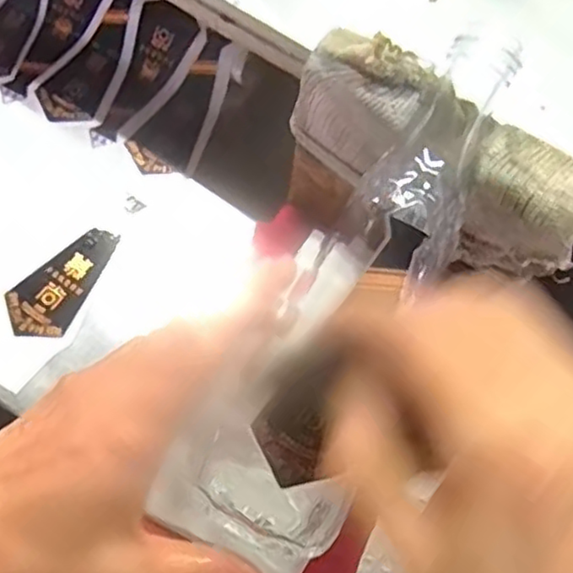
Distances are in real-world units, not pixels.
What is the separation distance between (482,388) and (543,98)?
0.189 meters

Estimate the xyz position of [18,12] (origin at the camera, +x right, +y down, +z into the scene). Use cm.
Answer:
(-17.1, -17.4, 42.9)

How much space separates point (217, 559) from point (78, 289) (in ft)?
0.608

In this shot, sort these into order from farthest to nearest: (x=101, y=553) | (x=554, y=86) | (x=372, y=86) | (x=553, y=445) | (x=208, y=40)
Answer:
(x=208, y=40) → (x=554, y=86) → (x=372, y=86) → (x=101, y=553) → (x=553, y=445)

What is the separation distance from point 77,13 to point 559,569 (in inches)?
16.43

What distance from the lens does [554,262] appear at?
0.256 metres

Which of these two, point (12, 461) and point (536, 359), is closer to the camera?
point (536, 359)

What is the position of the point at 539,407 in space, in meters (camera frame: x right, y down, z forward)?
(0.059, 0.028, 0.150)

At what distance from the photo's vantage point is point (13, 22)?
0.427 meters

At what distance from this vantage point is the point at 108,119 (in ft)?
1.346

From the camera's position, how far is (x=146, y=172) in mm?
397

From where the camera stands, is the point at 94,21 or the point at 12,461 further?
the point at 94,21

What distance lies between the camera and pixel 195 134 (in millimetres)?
414

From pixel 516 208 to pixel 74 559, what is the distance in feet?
0.672

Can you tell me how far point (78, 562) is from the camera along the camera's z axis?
0.227m

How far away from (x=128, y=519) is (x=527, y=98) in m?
0.239

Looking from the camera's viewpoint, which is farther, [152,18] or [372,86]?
[152,18]

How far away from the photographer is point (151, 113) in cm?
41.7

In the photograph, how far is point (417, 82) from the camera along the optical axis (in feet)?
0.834

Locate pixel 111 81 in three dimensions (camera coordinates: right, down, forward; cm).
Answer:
(-11.0, -12.9, 42.0)

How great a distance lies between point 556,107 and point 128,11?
272mm

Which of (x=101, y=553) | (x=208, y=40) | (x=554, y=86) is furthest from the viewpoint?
(x=208, y=40)

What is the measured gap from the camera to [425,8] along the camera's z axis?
303mm
